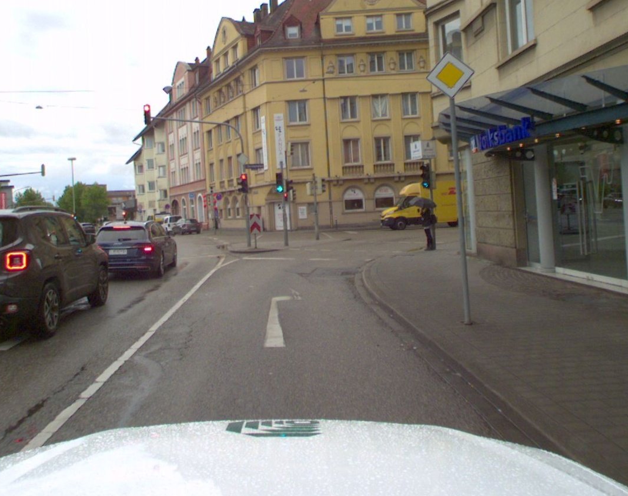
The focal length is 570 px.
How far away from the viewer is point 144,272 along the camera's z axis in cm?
1310

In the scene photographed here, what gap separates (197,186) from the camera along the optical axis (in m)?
59.8

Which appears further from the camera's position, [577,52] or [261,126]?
[261,126]

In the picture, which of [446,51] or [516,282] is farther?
[516,282]

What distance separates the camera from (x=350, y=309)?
8686mm

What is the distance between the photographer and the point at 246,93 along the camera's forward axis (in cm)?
4565

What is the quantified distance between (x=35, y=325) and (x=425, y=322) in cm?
528

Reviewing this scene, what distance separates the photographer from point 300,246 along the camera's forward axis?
22.9 m

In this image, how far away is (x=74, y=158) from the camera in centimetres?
7117

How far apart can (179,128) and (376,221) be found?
3165 centimetres

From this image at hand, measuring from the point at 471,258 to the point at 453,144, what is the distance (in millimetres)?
3453

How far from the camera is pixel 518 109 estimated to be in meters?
8.83

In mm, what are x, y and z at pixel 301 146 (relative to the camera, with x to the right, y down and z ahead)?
(-1089, -7628, 42960)

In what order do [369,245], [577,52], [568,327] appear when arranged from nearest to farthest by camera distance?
1. [568,327]
2. [577,52]
3. [369,245]

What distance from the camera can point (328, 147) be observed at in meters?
42.8

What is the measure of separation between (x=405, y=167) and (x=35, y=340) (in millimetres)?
38229

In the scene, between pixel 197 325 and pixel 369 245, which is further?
pixel 369 245

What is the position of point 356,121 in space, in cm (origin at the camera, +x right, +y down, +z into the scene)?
(302, -940, 4254)

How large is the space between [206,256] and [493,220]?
9.85 metres

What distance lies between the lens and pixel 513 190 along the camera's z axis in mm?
12581

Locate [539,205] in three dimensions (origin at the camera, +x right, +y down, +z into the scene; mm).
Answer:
(4349, -842, 11539)

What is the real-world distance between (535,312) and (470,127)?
479 cm

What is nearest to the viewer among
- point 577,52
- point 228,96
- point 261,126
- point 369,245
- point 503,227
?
point 577,52
